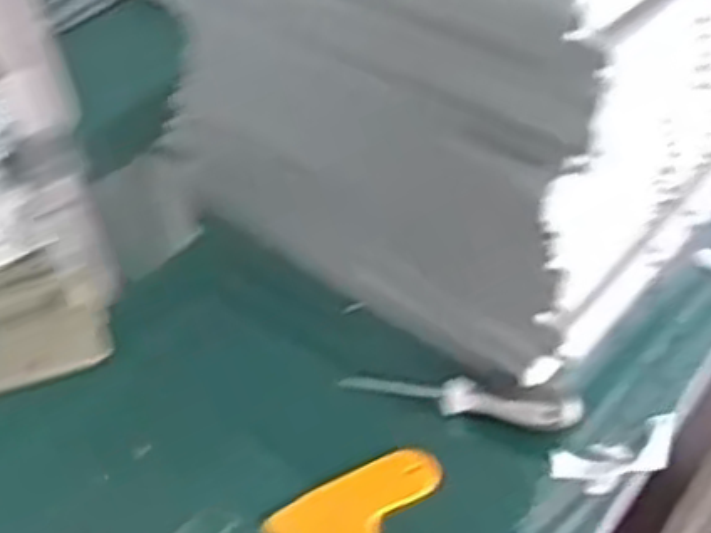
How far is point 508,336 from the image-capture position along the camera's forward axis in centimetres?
73.3

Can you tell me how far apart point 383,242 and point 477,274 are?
0.09 metres

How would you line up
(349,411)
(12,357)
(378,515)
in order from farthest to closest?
(349,411), (12,357), (378,515)

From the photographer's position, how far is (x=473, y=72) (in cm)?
60.1

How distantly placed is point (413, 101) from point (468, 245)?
0.10 meters

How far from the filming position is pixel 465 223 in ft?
2.27

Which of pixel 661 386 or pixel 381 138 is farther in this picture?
pixel 661 386

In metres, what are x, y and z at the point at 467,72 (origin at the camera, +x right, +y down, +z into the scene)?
(0.060, -0.104, 0.606)

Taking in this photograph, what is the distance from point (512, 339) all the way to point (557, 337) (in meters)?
0.04

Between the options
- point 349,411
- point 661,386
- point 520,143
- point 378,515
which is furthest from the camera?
point 349,411

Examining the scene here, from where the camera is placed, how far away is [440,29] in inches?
23.83

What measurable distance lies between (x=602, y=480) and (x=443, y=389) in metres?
0.12

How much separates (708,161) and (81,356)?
45.2cm

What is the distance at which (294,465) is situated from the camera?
3.399 ft

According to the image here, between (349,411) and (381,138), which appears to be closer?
(381,138)

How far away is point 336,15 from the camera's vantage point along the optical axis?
67.4cm

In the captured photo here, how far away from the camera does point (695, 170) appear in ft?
2.51

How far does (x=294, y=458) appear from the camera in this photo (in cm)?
103.3

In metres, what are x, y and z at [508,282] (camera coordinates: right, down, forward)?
(0.095, 0.010, 0.692)

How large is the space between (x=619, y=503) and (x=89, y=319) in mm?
380

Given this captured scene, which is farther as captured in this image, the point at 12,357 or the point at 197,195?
the point at 197,195

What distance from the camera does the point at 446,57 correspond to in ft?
2.01

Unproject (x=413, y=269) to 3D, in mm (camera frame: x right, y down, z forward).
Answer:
(40, 2, 766)
